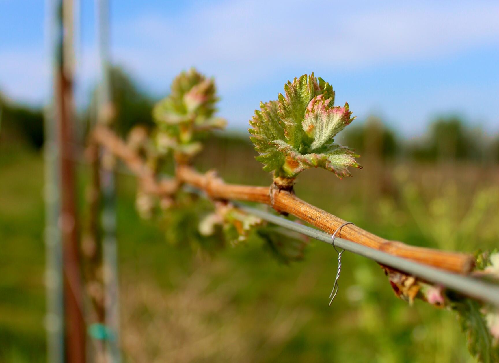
The camera depth at the bud on vine at [302, 131] is 274 mm.
The bud on vine at [302, 131] and the pink-tinged leaf at [322, 160] are 20 mm apart.
From where the picture was taken, the pink-tinged leaf at [322, 160] is about 260 mm away.
